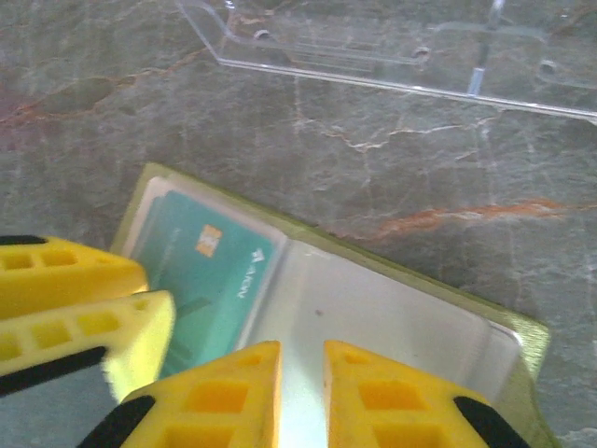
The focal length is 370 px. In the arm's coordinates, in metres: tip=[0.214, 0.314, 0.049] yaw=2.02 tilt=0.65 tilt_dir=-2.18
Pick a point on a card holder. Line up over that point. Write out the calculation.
Card holder: pixel (401, 313)
Spot straight below the gripper: (330, 338)
Error right in the image ≈ 0.022 m
Error up in the image ≈ 0.009 m
Image right, in the arm's axes = (cos(yaw), sin(yaw)) = (cos(2.02), sin(2.02)) = (-0.434, 0.901)
Image up, in the arm's axes = (-sin(yaw), cos(yaw)) = (-0.901, -0.434)
Move = error right × image right + error up × image up = 0.022 × (-0.434, 0.901) + 0.009 × (-0.901, -0.434) = (-0.018, 0.016) m
Goal = tip + move = (0.214, 0.314) + (-0.018, 0.016) = (0.196, 0.330) m
Distance to move = √((-0.018)² + 0.016²) = 0.024 m
Lined up before the move (within 0.02 m)? 0.024 ≥ 0.02, so no
